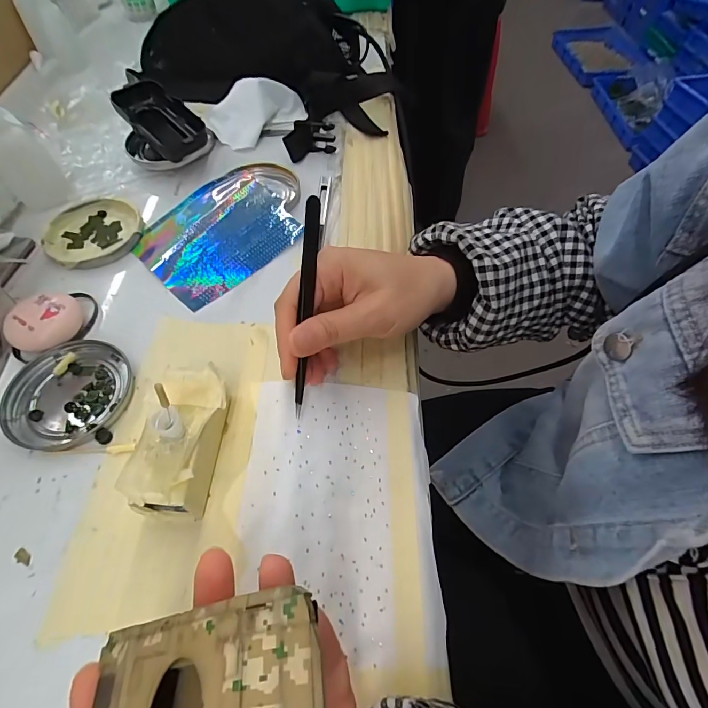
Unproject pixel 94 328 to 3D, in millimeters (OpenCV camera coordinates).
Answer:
(-197, -20, 299)

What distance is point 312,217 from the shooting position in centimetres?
23.0

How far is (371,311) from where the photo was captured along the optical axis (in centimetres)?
23.6

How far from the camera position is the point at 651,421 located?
0.203 metres

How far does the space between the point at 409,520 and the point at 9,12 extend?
0.770 metres

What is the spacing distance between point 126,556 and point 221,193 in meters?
0.297

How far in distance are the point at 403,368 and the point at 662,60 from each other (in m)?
2.751

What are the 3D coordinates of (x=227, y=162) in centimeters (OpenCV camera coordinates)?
(-13.6, -20.5, 42.0)

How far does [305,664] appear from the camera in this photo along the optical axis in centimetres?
10.4

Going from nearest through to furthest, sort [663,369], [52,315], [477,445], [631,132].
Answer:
1. [663,369]
2. [52,315]
3. [477,445]
4. [631,132]

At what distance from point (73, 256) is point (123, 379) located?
0.146 m

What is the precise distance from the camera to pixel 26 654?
0.195 metres

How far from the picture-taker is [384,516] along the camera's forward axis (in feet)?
0.741

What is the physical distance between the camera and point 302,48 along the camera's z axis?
458mm

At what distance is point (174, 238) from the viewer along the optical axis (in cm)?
34.0

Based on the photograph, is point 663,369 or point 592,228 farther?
point 592,228

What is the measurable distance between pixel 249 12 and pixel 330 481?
50.5 centimetres

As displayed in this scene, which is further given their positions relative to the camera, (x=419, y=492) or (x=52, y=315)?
(x=52, y=315)

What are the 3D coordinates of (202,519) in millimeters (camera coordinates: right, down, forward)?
(-87, 95, 226)

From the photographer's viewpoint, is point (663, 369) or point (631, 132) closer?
point (663, 369)

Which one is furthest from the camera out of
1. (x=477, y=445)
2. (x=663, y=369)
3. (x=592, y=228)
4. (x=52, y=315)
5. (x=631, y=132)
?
(x=631, y=132)

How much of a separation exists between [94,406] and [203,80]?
0.436 metres

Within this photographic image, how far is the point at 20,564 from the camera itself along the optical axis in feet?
0.708
